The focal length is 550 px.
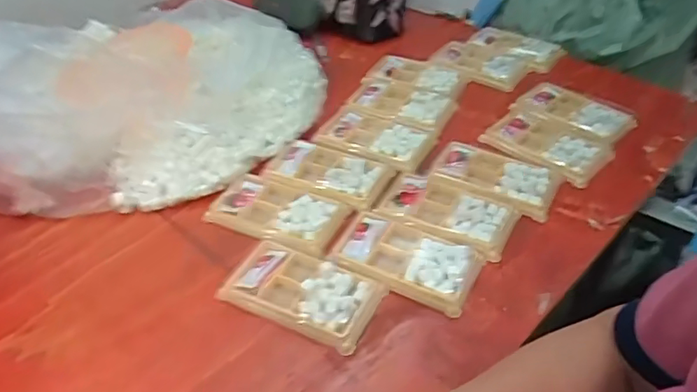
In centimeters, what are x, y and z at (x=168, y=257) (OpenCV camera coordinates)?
(-18.0, 6.1, 55.0)

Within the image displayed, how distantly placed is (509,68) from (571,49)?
123 mm

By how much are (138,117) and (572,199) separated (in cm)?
47.9

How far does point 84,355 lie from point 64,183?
20.9 cm

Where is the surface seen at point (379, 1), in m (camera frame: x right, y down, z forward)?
(0.048, -0.299, 0.845)

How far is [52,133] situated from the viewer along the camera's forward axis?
0.590 metres

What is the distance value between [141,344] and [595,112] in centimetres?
57.5

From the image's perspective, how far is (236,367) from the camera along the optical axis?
1.508ft

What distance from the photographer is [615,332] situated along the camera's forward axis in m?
0.386

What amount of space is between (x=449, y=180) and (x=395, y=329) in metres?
0.195

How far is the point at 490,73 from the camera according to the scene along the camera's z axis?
774 mm

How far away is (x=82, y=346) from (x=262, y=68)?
1.271 feet

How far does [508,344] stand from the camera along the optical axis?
0.467 m

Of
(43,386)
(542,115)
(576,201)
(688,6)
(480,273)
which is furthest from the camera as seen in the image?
(688,6)

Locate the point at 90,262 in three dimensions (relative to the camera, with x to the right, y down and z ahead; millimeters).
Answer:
(-256, 66, 545)

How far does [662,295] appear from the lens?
1.107 ft

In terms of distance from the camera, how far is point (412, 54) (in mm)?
816

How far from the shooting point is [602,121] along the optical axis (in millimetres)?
667

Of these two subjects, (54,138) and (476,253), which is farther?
(54,138)

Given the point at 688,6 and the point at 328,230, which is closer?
the point at 328,230

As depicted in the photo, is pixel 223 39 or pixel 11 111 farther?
pixel 223 39

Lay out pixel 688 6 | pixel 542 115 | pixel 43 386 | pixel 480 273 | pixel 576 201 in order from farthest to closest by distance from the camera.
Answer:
pixel 688 6 > pixel 542 115 > pixel 576 201 > pixel 480 273 > pixel 43 386

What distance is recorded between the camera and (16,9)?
0.871 m
